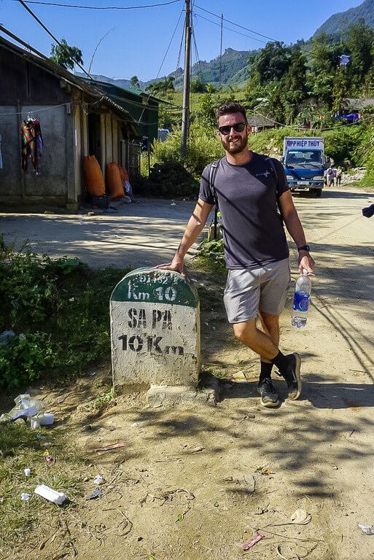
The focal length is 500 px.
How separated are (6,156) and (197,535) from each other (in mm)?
12771

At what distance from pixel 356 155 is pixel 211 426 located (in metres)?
39.9

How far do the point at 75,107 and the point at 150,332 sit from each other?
10.7 metres

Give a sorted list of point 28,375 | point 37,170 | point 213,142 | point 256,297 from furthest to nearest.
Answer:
point 213,142 > point 37,170 > point 28,375 > point 256,297

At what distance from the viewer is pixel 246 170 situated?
319 centimetres

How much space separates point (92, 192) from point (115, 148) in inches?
207

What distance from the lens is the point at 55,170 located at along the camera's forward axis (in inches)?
526

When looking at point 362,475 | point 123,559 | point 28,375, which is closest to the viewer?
point 123,559

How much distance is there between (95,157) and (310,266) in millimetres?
13886

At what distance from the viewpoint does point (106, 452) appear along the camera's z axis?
3.24 m

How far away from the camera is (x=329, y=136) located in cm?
4031

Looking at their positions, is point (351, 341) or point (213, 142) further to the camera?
point (213, 142)

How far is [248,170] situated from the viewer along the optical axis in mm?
3189

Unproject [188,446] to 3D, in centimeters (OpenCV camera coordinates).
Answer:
(1, 107, 319)

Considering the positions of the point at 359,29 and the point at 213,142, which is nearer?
the point at 213,142

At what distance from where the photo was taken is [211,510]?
260cm

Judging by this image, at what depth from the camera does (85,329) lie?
5230 mm

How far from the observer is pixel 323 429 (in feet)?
10.8

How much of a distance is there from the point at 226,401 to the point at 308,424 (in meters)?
0.65

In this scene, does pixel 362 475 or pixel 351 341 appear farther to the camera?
pixel 351 341

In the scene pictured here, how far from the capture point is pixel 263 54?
72.8 metres

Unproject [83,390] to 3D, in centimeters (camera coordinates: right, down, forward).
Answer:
(-95, 101, 454)

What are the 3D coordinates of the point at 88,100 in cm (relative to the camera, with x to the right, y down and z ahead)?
(-269, -489, 1356)
